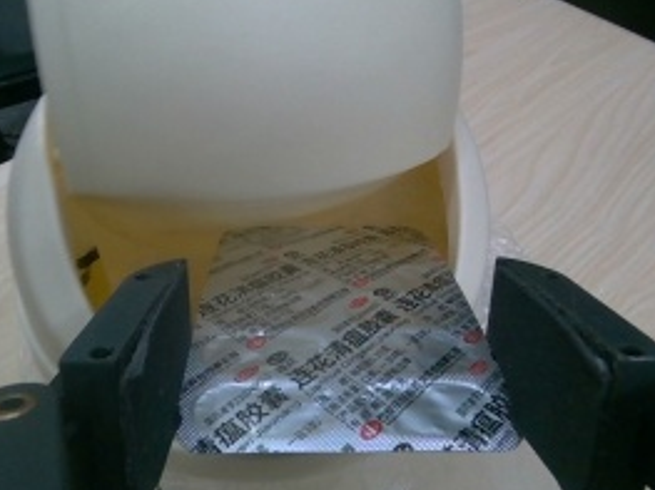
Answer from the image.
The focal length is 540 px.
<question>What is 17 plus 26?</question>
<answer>17 plus 26 is 43.</answer>
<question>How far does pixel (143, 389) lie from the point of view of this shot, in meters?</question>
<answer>0.071 metres</answer>
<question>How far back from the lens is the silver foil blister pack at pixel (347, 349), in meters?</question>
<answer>0.095 metres</answer>
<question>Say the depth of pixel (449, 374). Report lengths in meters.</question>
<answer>0.092 metres</answer>
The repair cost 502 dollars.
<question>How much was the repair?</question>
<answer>502 dollars</answer>
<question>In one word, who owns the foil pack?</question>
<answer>Unknown</answer>
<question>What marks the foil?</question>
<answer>It has diagonal rows of dark Chinese characters with small red ovals.</answer>
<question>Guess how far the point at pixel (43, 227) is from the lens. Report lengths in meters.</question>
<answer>0.112 metres</answer>
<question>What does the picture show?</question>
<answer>A black two-fingered gripper is at a shiny foil pack with printed writing, in front of a pale rounded container on a light wood-look surface.</answer>
